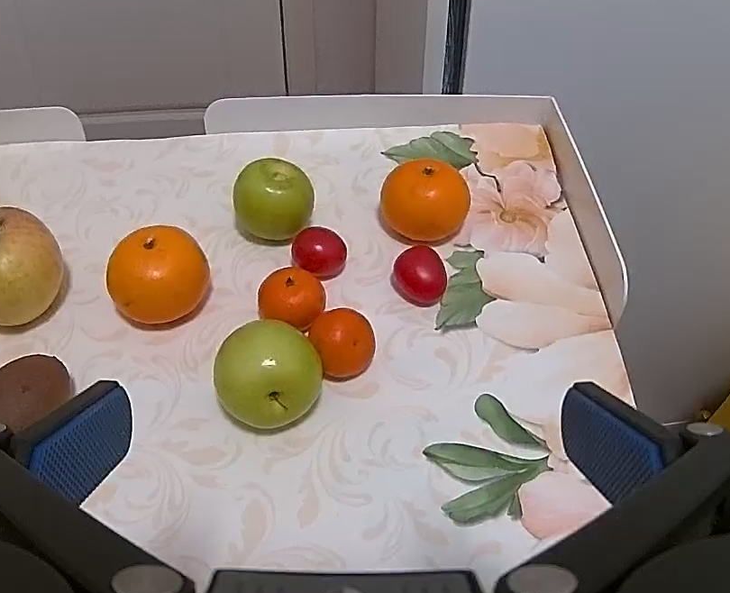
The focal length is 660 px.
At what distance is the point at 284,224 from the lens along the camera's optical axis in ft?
1.373

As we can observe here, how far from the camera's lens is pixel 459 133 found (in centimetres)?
50.8

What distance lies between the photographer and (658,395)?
1.016 meters

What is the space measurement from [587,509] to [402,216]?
213 millimetres

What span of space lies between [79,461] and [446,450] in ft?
0.829

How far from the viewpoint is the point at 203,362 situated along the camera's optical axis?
1.229 feet

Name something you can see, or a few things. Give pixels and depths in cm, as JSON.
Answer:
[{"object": "brown kiwi", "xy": [19, 389], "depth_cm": 31.5}, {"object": "yellow-brown apple", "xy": [5, 266], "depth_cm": 34.7}]

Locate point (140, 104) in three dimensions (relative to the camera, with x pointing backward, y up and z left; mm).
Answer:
(-1465, 442, 526)

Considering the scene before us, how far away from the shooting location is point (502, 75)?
1.845ft

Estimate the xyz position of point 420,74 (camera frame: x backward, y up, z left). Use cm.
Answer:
(-58.6, 20.1, -5.1)

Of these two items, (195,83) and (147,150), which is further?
(195,83)

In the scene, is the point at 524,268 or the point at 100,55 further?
the point at 100,55

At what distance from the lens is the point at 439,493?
0.325 metres

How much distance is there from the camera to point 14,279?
350mm

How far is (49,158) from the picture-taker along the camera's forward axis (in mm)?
496

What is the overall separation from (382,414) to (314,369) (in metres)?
0.050

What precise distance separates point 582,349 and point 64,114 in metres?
0.423

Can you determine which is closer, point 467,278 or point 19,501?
point 19,501
